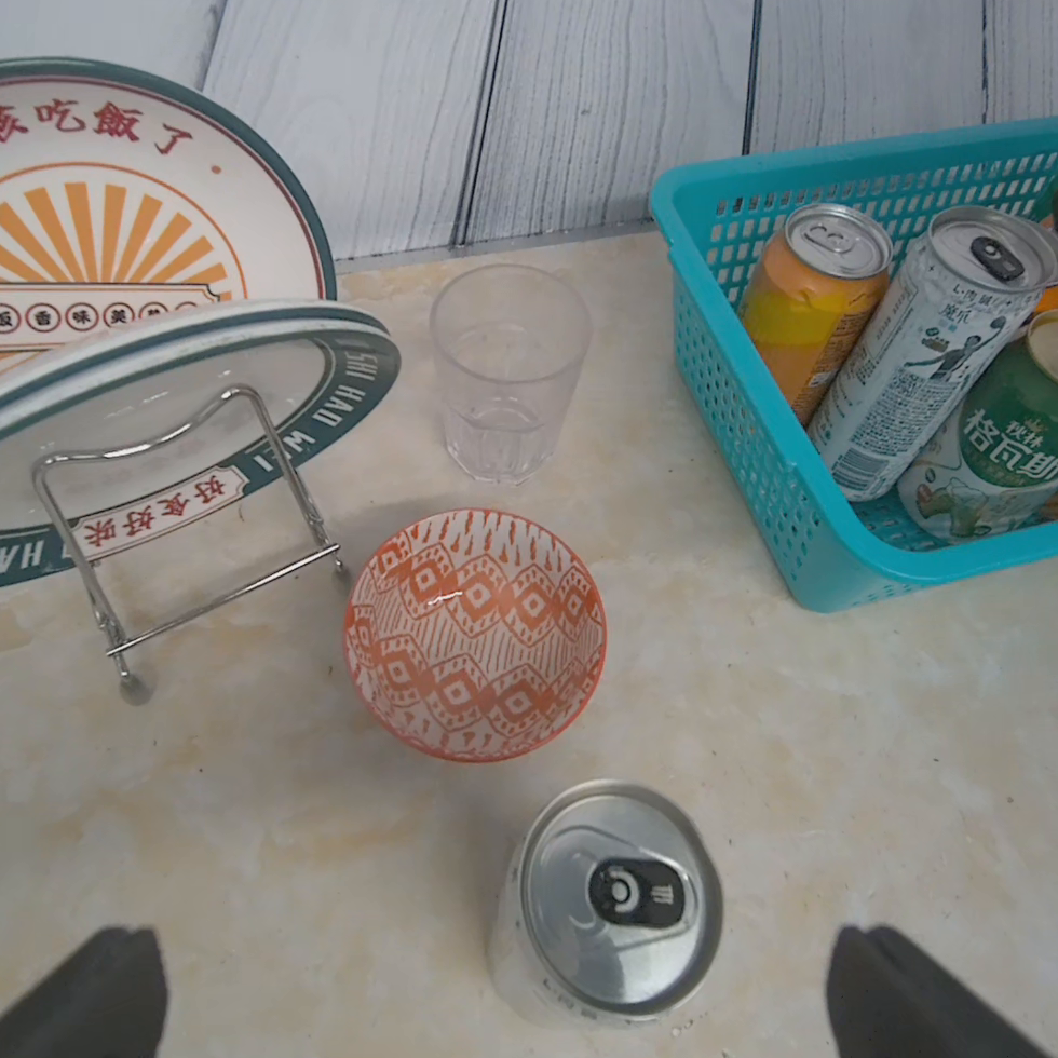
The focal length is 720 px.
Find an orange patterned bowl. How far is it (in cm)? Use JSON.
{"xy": [474, 635], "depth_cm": 36.1}
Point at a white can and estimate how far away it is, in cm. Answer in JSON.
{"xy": [611, 899], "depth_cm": 18.5}
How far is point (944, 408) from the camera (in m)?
0.36
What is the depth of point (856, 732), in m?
0.35
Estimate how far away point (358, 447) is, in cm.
42.9
